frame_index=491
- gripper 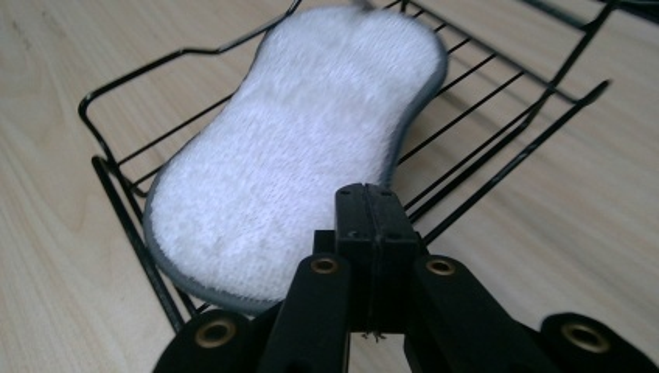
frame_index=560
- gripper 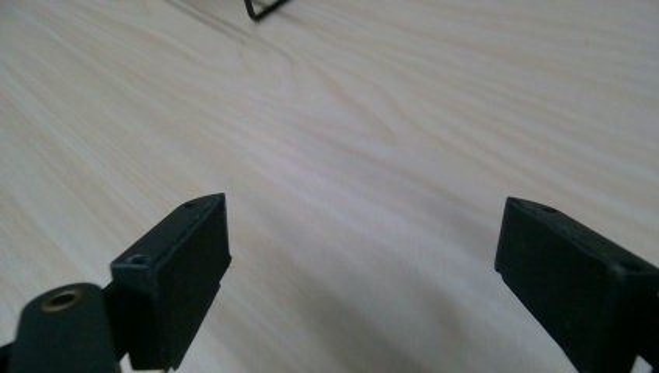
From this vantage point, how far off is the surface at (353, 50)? 0.203 m
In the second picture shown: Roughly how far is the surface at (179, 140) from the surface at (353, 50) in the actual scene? 0.113 m
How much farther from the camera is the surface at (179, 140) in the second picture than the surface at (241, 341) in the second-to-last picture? 0.123 m
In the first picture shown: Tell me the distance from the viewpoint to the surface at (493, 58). 0.225 m
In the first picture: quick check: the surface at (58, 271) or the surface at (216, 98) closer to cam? the surface at (58, 271)
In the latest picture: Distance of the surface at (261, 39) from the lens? 0.214 m
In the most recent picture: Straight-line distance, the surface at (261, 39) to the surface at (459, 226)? 0.163 m
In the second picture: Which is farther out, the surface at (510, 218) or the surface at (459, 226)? the surface at (459, 226)
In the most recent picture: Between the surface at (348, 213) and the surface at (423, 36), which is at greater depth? the surface at (423, 36)
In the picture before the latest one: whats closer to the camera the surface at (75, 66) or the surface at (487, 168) the surface at (487, 168)
